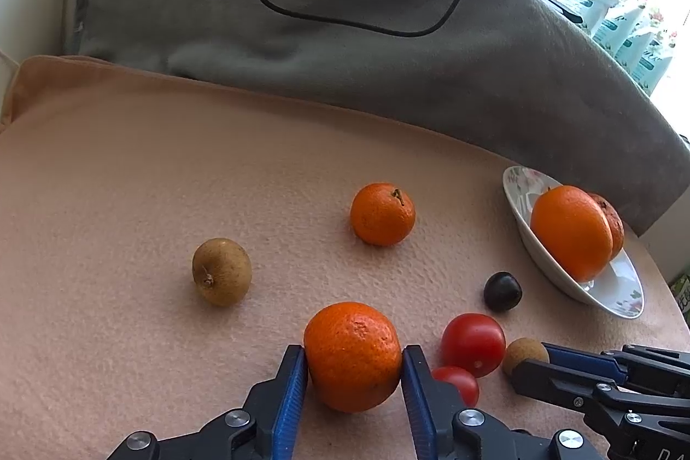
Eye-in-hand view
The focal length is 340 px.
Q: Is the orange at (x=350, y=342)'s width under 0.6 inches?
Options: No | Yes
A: No
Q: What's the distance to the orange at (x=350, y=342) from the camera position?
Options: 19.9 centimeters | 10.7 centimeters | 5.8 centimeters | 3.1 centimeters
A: 10.7 centimeters
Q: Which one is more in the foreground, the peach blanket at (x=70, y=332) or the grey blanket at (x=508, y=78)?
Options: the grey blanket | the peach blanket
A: the peach blanket
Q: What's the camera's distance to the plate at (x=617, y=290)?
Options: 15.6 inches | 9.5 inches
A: 9.5 inches
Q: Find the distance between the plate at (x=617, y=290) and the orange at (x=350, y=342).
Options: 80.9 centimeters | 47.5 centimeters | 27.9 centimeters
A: 27.9 centimeters
